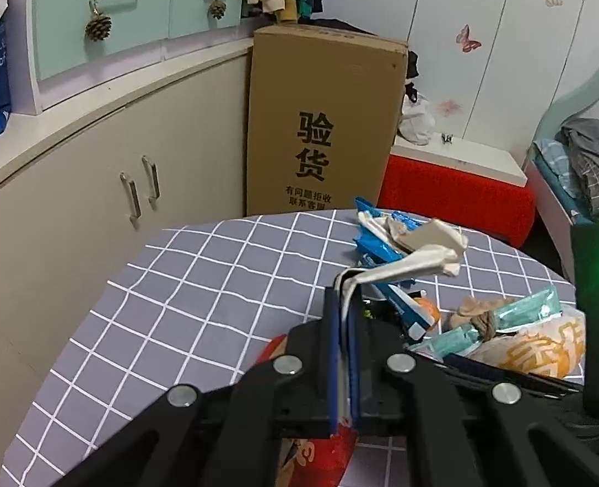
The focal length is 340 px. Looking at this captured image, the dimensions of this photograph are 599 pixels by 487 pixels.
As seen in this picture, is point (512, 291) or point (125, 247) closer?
point (512, 291)

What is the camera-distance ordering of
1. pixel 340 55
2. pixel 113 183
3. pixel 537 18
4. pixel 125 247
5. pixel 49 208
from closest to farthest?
pixel 49 208 → pixel 113 183 → pixel 125 247 → pixel 340 55 → pixel 537 18

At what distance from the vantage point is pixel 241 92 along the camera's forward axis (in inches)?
36.87

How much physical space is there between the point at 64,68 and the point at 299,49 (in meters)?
0.614

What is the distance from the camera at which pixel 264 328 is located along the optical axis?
26.4 centimetres

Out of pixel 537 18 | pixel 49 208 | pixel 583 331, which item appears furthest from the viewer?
pixel 537 18

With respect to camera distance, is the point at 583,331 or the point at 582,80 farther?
the point at 582,80

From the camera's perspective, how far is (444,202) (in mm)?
1372

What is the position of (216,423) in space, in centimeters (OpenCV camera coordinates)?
(-2.0, 4.2, 6.9)

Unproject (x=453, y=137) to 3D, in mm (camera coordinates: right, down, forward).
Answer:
(762, -522, 1501)

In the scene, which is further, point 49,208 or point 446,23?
point 446,23

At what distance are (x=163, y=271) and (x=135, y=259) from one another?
38mm

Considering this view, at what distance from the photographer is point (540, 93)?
1.224m

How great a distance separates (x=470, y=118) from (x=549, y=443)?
171.9 cm

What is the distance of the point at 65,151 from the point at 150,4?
0.393 metres

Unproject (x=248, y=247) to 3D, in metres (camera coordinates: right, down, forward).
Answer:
(-0.051, 0.004, 0.333)

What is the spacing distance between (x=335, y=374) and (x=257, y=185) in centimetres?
109.6

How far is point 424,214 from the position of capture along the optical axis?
1.435 m

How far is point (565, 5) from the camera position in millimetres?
902

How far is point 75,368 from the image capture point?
21.0 cm

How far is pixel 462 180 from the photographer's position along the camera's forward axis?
1.287m

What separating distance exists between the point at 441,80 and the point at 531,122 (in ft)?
1.738

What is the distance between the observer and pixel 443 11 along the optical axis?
115.1cm
